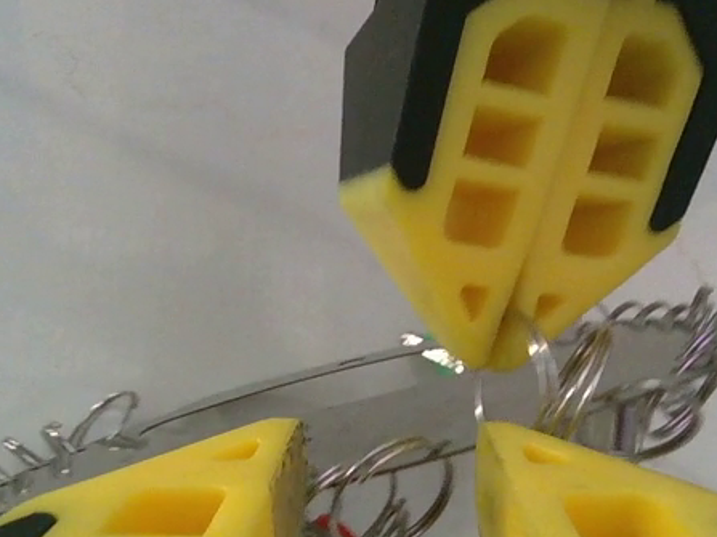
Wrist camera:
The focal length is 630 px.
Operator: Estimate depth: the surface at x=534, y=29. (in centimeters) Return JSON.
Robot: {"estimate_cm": 8.5}
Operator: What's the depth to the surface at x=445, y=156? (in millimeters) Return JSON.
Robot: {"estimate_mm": 88}
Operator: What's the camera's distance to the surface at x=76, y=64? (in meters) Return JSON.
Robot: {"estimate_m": 0.254}
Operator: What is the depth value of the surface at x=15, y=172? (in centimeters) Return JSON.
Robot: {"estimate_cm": 22.4}
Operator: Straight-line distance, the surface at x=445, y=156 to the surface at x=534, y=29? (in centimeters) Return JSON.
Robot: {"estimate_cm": 2.2}
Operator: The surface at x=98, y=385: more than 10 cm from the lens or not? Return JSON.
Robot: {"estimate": true}
